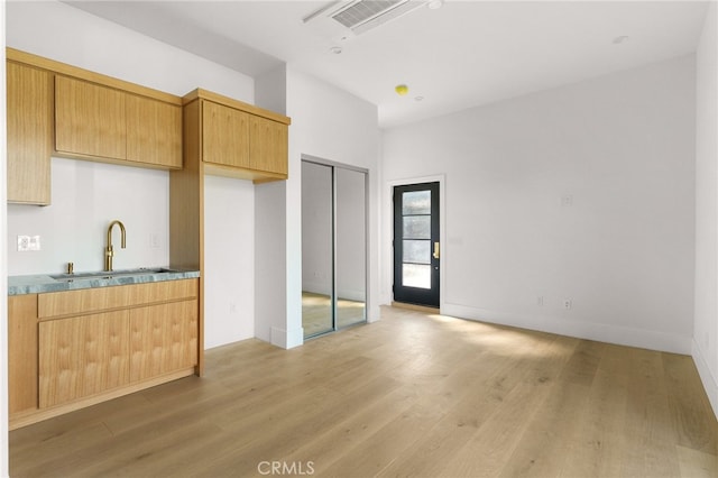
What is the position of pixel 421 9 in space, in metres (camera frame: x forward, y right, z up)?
(3.03, 0.51, 1.89)

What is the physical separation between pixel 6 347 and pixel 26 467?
120 centimetres

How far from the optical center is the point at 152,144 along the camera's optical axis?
3.20 m

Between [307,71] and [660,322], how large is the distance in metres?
4.79

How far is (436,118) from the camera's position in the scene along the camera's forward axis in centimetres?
576

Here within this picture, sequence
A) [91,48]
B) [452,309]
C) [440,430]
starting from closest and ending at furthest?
[440,430], [91,48], [452,309]

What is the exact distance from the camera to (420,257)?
6.08 meters

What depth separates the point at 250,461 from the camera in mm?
2055

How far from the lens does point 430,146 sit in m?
5.84

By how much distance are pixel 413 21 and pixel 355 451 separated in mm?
3351

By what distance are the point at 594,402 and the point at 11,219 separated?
4.56 metres

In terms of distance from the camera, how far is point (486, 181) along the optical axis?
5262 millimetres

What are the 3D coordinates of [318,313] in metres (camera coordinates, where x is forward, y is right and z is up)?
(4.51, -0.50, -0.92)

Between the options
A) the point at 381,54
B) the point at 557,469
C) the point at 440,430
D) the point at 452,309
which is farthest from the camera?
the point at 452,309

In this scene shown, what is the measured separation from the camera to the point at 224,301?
407cm

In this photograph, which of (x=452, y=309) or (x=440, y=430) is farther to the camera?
(x=452, y=309)

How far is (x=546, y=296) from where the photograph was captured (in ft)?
15.5

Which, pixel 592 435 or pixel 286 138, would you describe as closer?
pixel 592 435

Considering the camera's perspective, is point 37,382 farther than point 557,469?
Yes

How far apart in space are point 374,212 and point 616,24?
3.24 metres

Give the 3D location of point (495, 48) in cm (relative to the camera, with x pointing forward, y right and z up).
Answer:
(368, 137, 191)

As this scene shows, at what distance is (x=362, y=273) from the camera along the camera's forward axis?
16.9 ft

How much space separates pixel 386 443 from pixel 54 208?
3.06 meters
